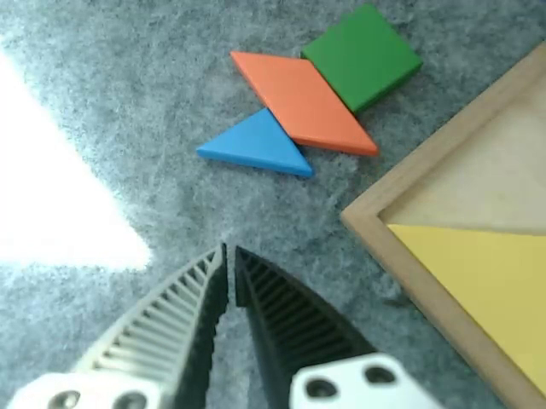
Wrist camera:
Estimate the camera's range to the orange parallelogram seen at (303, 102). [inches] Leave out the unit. 5.6
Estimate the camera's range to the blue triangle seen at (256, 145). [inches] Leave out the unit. 5.4
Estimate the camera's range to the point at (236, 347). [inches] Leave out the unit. 5.2
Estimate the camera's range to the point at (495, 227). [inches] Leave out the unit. 5.3
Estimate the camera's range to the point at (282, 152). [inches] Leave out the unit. 5.4
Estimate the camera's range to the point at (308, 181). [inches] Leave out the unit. 5.6
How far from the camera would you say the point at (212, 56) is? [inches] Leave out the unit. 6.2
